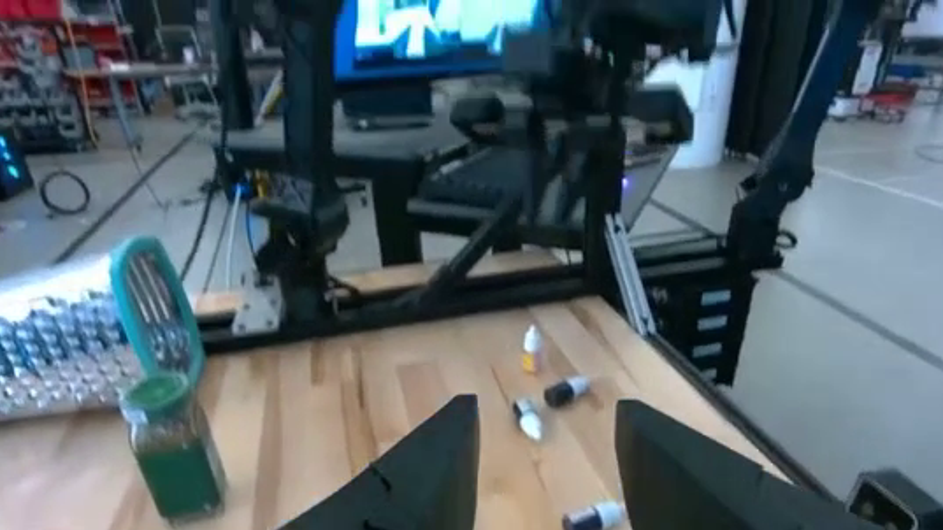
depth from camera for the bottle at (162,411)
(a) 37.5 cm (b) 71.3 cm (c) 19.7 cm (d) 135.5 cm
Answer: a
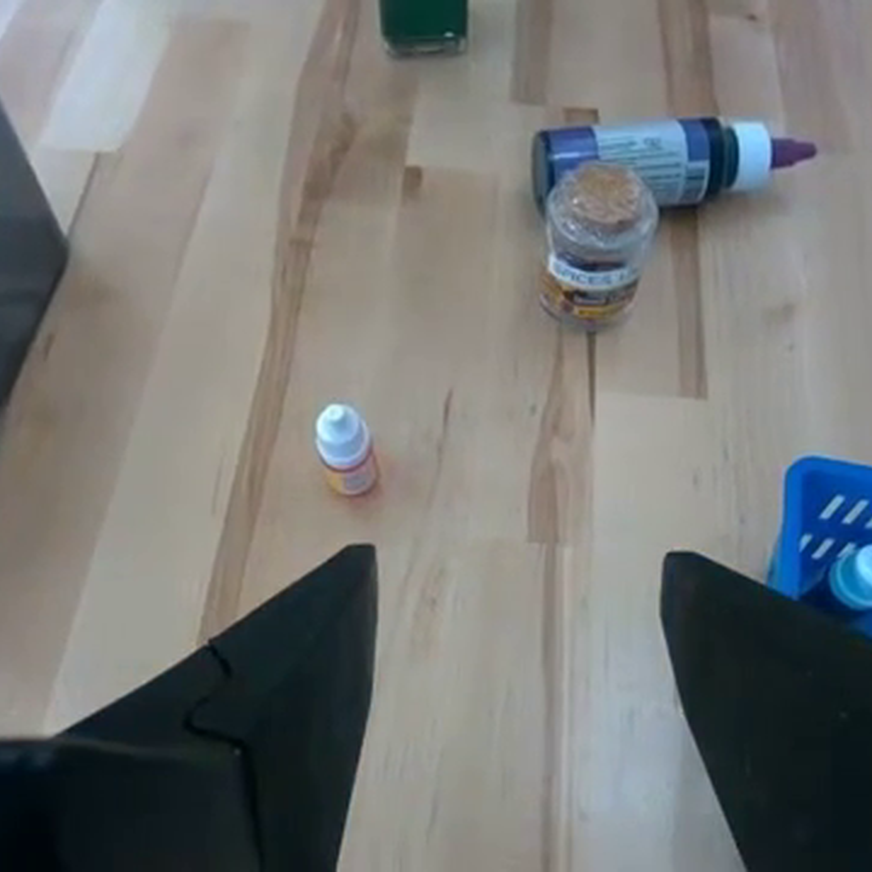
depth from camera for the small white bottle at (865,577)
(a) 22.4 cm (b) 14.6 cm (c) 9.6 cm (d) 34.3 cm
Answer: a
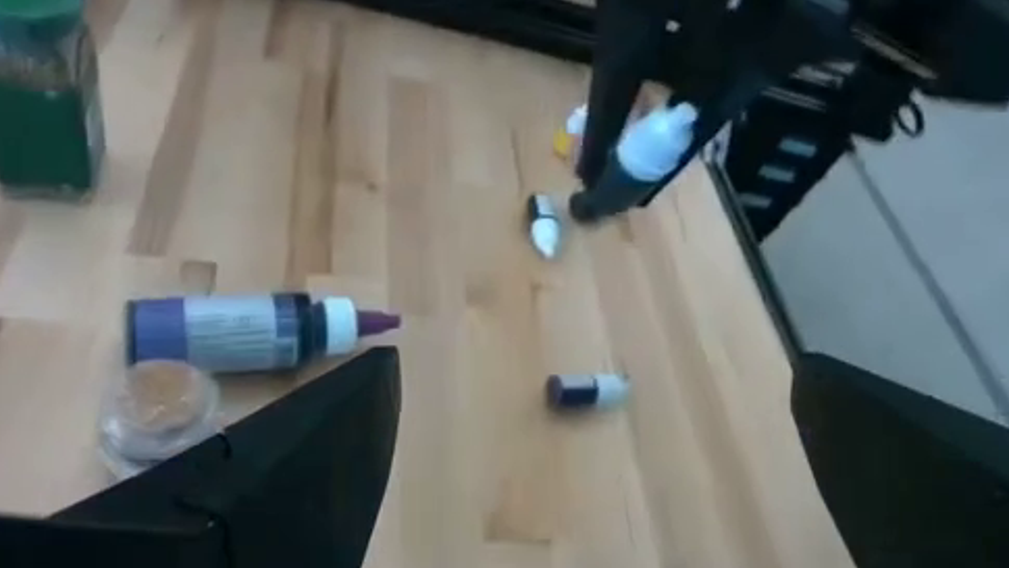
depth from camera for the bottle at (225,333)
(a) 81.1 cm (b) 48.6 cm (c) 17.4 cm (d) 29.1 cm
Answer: d
